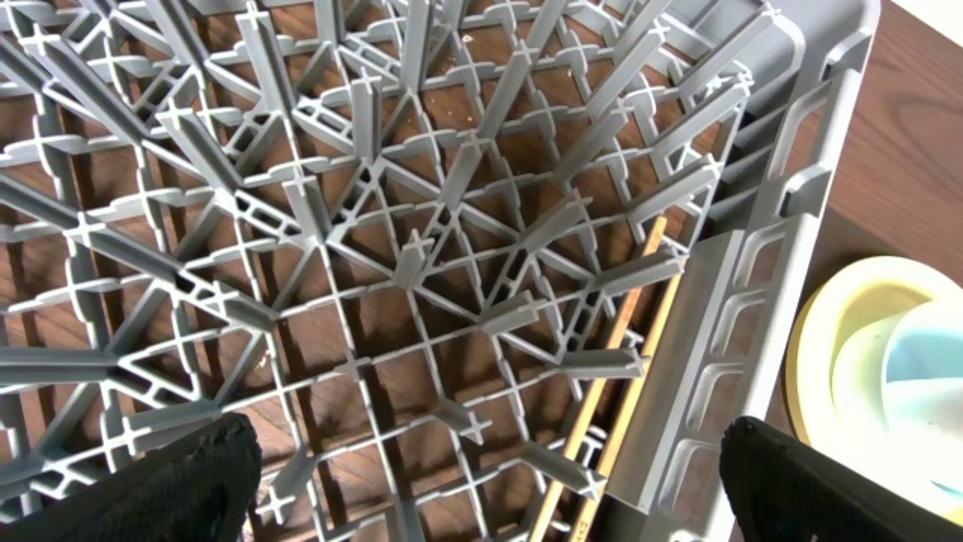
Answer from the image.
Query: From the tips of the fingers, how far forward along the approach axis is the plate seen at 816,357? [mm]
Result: 190 millimeters more.
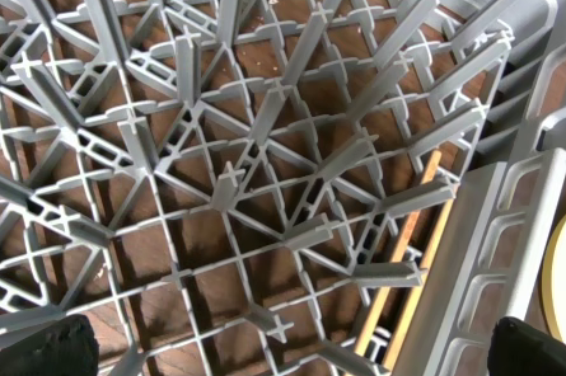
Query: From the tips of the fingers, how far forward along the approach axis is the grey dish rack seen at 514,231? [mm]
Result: 136 millimeters more.
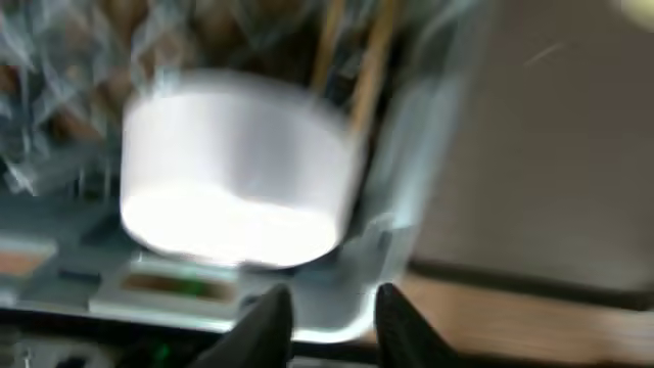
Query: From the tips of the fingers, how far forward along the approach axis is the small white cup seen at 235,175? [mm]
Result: 39 millimeters more.
